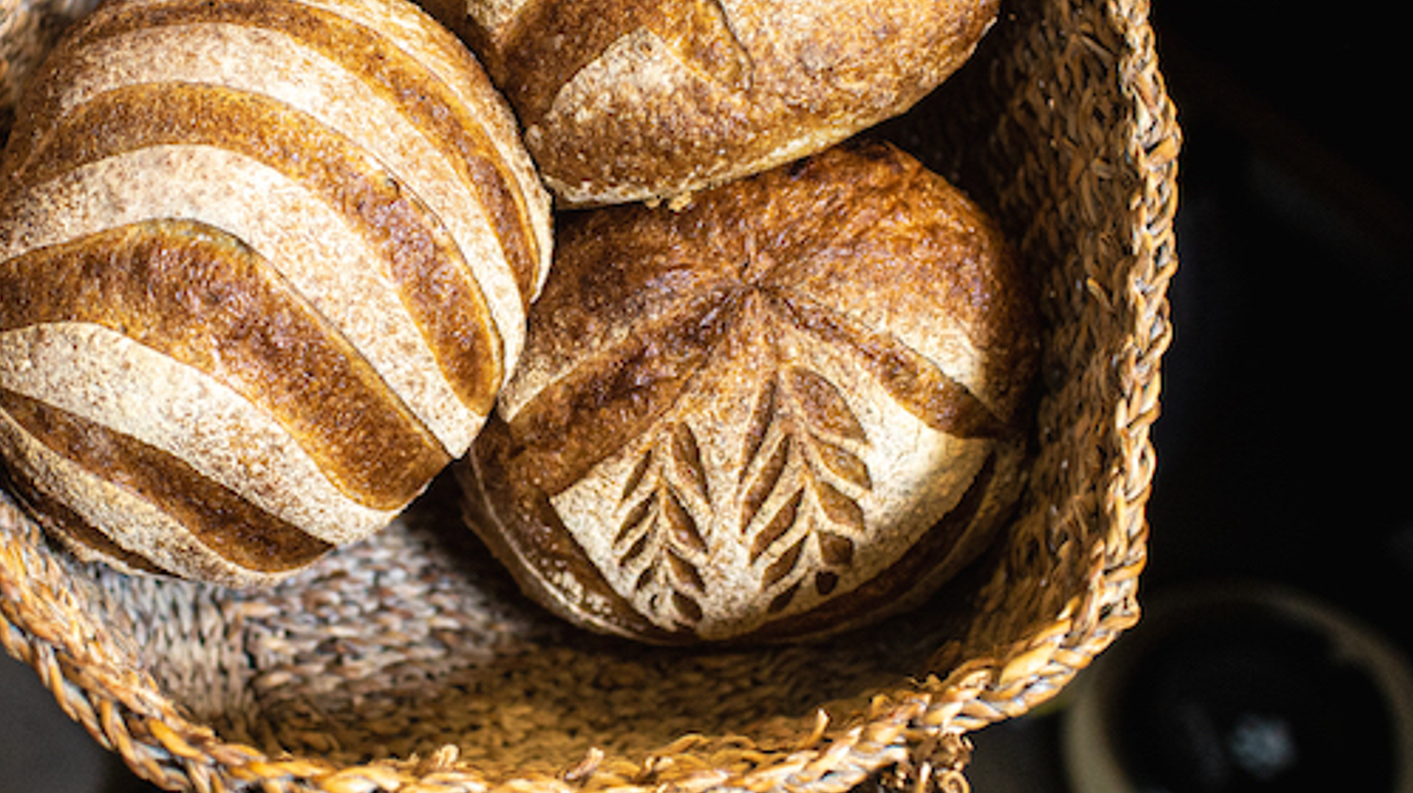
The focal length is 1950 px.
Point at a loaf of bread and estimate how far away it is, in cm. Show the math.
Pixel: (244, 270)
Edge pixels: (52, 531), (426, 15)
Size in the image = √((426 - 52)² + (531 - 15)²) = 637 px
True size ≈ 22.1 cm
Depth = focal length · true size / size in the image = 1950 · 22.1 / 637 = 67.7 cm
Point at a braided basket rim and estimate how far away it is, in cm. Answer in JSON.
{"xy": [448, 780], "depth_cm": 62.8}
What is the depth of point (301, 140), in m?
0.669
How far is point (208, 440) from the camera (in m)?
0.664
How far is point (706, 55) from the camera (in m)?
0.696
